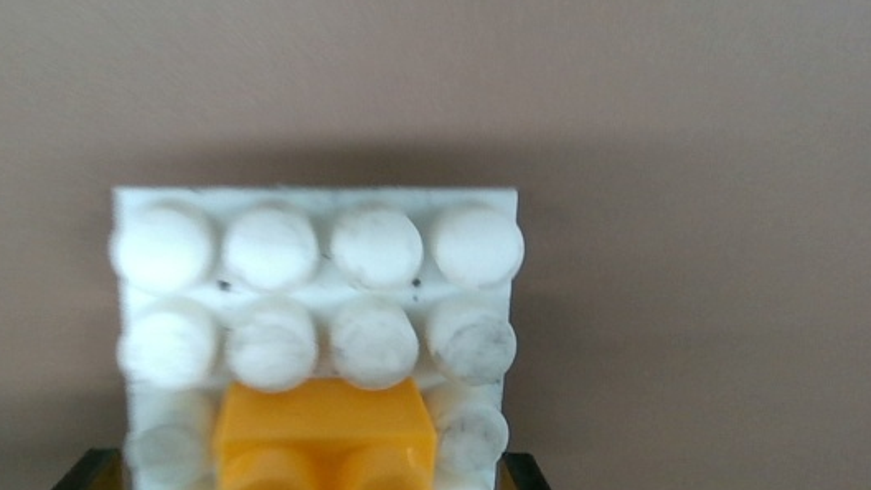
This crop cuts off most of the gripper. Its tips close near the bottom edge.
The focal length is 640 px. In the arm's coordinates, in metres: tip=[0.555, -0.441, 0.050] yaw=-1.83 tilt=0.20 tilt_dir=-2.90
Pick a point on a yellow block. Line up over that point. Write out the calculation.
Yellow block: pixel (320, 456)
Spot straight below the gripper: (313, 466)
Error right in the picture: about 0.003 m
Error up in the picture: about 0.002 m
Picture right, in the arm's axes = (cos(yaw), sin(yaw)) = (cos(-1.83), sin(-1.83)) = (-0.256, -0.967)
Picture up, in the arm's axes = (-sin(yaw), cos(yaw)) = (0.967, -0.256)
Move = error right * picture right + error up * picture up = 0.003 * (-0.256, -0.967) + 0.002 * (0.967, -0.256) = (0.001, -0.003) m
Target = tip + move = (0.555, -0.441) + (0.001, -0.003) = (0.556, -0.444) m
Length of the move = sqrt(0.001^2 + (-0.003)^2) = 0.003 m
Already lined up (within 0.02 m)? 0.003 < 0.02, so yes
